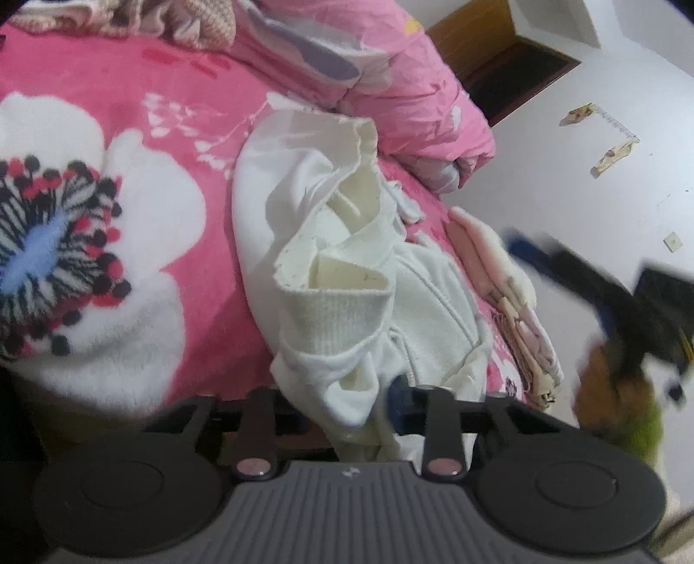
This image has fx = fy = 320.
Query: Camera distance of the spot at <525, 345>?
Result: The spot at <525, 345> sits about 58.9 cm away.
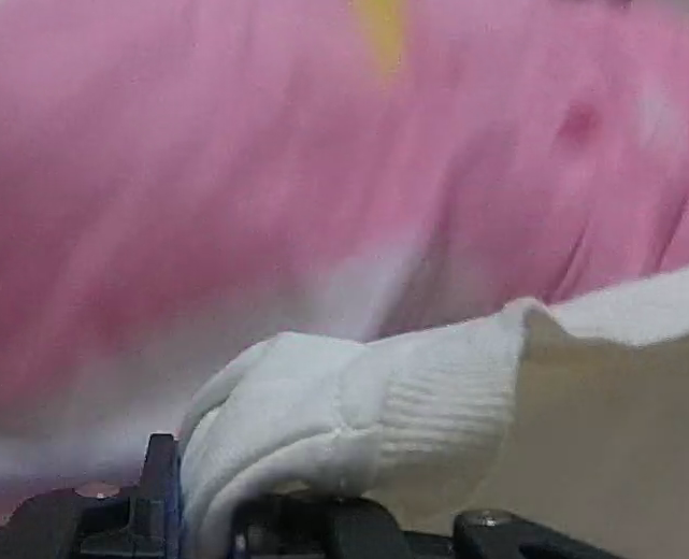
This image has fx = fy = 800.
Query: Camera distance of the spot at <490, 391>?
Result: The spot at <490, 391> sits about 11.9 cm away.
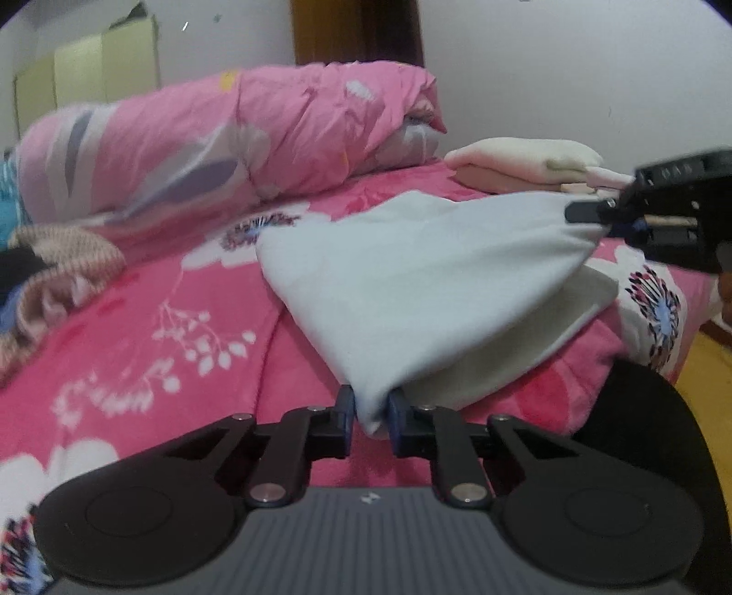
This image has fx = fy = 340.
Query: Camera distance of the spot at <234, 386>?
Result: The spot at <234, 386> sits about 21.9 cm away.
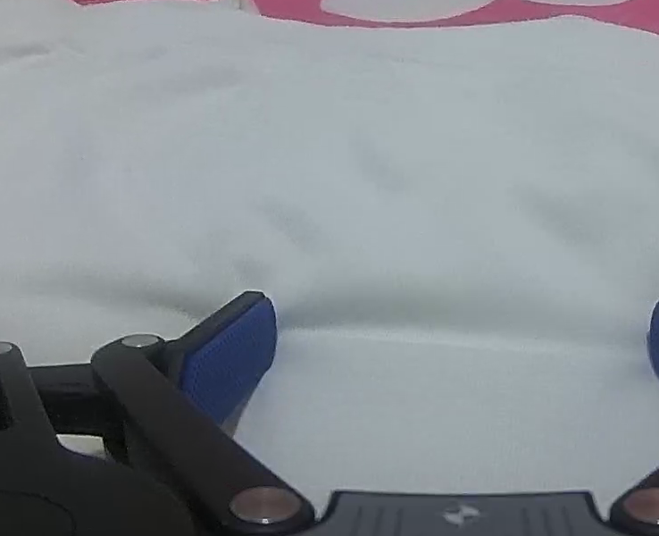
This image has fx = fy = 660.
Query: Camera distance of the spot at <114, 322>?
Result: The spot at <114, 322> sits about 15.1 cm away.
